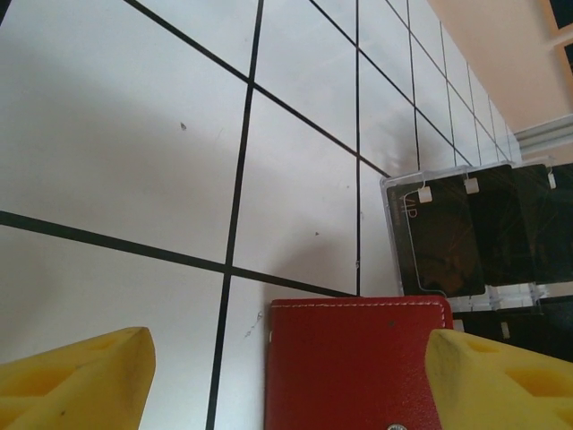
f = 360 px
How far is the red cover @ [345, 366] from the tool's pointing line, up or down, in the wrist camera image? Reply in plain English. Should be 4.8 centimetres down.
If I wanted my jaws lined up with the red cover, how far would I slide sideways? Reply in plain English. It comes to 2.3 centimetres to the right.
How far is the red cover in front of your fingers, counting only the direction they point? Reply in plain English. It's 3.5 centimetres.
